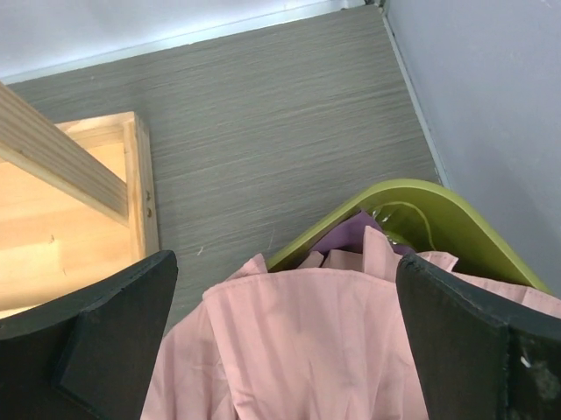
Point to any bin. (423,206)
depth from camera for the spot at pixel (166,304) 14.0 cm
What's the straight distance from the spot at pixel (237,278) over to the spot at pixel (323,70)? 37.3 cm
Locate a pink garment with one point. (308,341)
